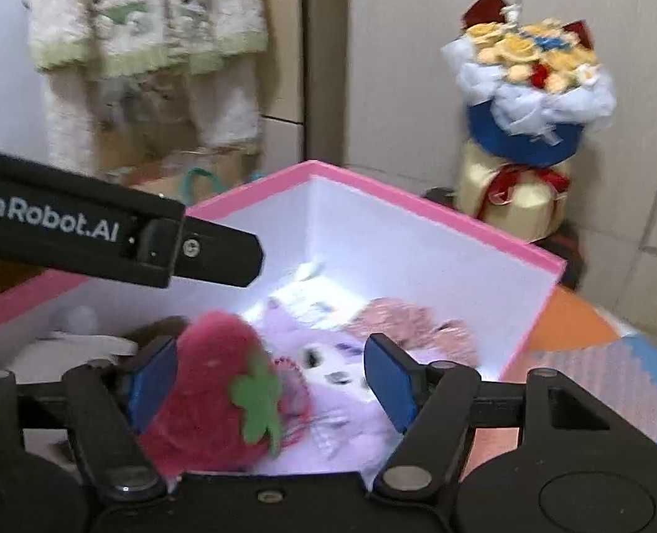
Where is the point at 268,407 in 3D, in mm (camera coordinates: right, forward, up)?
(-23, 177, -56)

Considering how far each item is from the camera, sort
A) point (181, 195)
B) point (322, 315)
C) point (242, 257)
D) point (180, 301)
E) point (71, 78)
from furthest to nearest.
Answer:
1. point (181, 195)
2. point (71, 78)
3. point (322, 315)
4. point (180, 301)
5. point (242, 257)

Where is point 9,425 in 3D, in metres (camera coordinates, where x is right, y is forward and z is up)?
(-0.054, 0.063, -0.029)

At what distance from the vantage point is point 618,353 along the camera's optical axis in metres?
0.360

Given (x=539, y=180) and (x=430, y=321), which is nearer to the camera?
(x=430, y=321)

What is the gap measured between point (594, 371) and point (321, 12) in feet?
3.445

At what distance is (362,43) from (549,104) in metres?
0.481

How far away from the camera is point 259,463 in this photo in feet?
0.594

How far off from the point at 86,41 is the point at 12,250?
89.0 centimetres

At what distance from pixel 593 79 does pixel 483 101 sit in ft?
0.566

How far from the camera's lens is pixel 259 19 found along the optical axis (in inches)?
38.63

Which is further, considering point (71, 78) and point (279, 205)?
point (71, 78)

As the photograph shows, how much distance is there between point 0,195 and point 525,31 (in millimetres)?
709

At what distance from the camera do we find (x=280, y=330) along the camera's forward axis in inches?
9.58

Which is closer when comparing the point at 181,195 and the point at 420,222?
the point at 420,222

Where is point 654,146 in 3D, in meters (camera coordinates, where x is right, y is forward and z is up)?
(0.643, 0.715, 0.216)

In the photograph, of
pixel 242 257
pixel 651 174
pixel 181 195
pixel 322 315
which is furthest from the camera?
pixel 181 195

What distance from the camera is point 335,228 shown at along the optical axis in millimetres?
371

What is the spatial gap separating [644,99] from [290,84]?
86.1cm

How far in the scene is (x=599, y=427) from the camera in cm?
7.1

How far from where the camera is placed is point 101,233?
8.5 centimetres

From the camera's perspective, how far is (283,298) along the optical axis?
383mm

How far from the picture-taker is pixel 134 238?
90mm
